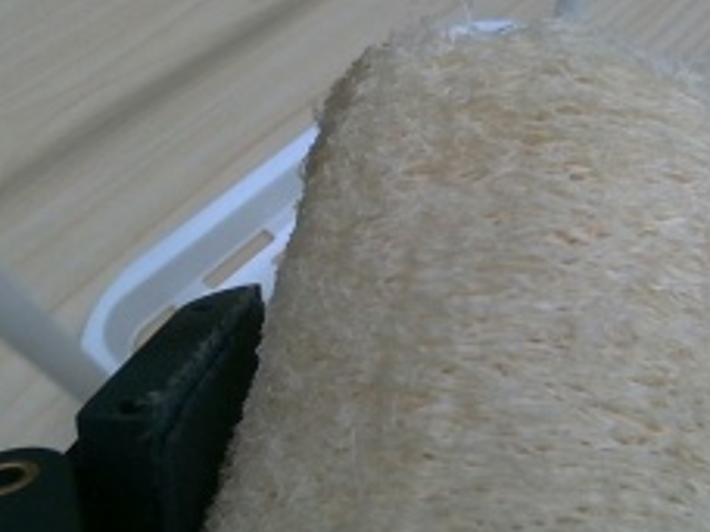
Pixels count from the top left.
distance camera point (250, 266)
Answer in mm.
185 mm
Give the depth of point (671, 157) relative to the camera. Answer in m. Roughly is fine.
0.07 m
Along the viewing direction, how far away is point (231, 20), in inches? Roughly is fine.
9 in
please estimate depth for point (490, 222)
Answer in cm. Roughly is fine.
6 cm
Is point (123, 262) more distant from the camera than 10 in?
No
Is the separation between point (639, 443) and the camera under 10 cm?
Yes
